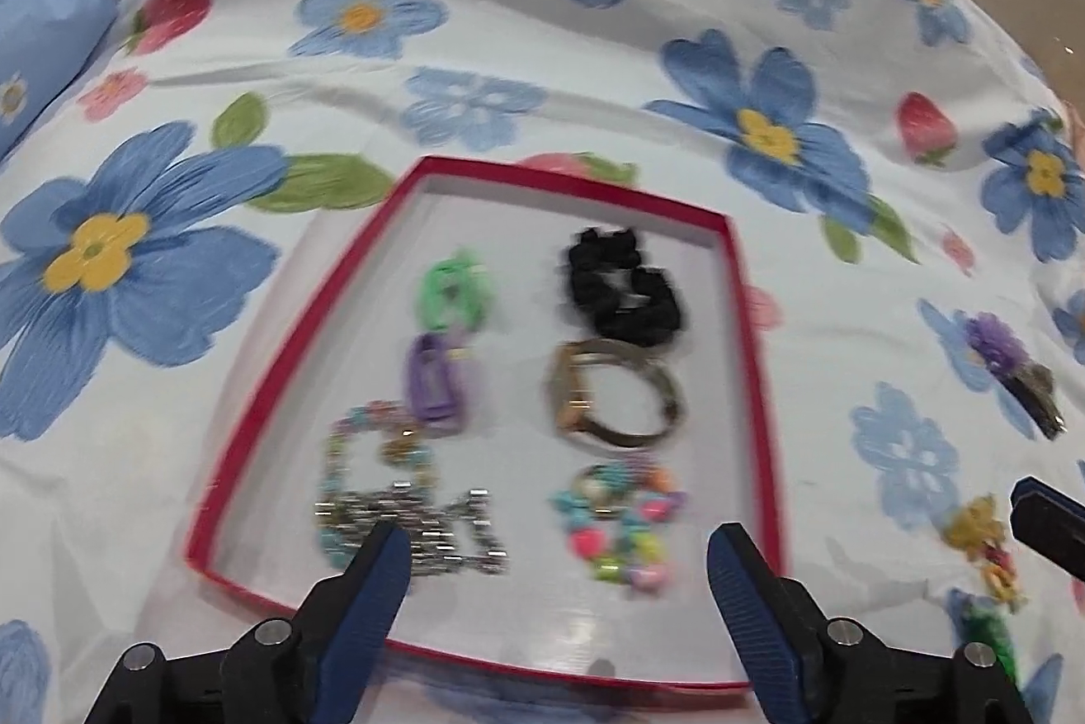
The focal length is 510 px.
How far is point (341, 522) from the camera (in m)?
0.18
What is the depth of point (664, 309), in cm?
26.1
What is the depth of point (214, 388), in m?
0.20
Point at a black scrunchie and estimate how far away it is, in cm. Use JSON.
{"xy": [648, 323], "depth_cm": 25.1}
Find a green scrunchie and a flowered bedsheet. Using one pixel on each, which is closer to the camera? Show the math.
Green scrunchie: at (456, 286), depth ≈ 25.4 cm
Flowered bedsheet: at (323, 21), depth ≈ 34.3 cm
Comparison: 25.4 < 34.3
Closer: green scrunchie
